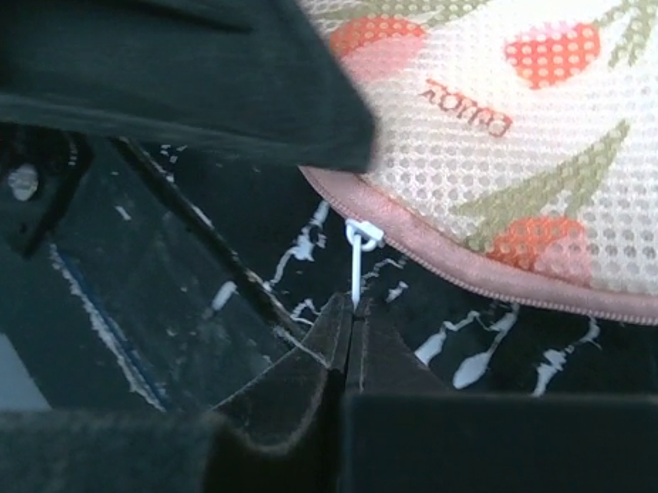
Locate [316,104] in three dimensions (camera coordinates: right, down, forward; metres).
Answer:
(-0.002, -0.028, 0.121)

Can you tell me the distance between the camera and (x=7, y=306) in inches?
13.43

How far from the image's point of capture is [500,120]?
5.34 inches

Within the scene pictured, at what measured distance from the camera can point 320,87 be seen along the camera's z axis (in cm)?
12.1

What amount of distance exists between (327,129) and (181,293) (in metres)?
0.168

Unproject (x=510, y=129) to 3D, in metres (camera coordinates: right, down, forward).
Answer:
(0.041, -0.026, 0.134)

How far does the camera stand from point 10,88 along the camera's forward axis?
0.105 metres

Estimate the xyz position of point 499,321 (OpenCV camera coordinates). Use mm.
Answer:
(54, 24, 191)

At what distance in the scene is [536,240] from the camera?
124 mm

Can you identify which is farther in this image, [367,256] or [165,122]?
[367,256]

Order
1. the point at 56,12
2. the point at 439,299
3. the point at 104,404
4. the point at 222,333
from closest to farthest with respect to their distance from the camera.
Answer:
the point at 56,12 < the point at 439,299 < the point at 222,333 < the point at 104,404

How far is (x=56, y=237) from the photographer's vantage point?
0.328 m

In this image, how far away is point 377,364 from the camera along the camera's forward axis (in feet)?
0.317

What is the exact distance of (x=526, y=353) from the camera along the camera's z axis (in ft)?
0.608

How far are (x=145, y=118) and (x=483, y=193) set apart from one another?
7.0 cm

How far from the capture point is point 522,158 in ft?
0.431

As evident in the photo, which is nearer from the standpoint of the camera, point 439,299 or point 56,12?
point 56,12

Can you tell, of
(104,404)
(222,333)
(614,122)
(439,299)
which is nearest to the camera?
(614,122)

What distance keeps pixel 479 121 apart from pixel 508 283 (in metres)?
0.038

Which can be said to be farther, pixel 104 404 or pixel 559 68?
pixel 104 404

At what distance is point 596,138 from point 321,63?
60 mm

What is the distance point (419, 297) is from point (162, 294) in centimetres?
12.6

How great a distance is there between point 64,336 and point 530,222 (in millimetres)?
257
